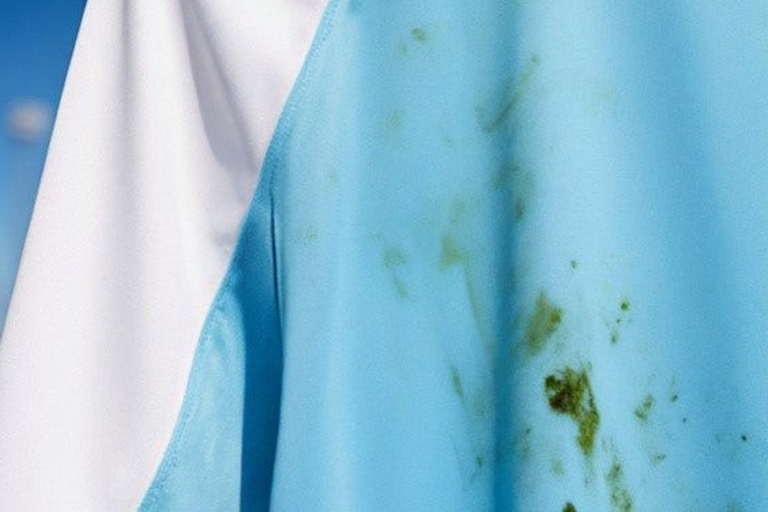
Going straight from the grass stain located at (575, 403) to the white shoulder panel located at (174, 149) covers 16.8 centimeters.
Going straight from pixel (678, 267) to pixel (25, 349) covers 23.5 centimeters.
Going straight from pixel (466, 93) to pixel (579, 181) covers 5.2 centimeters.
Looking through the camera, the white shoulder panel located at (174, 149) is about 86.7 centimeters away.
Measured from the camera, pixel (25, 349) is 86.5 centimeters away.
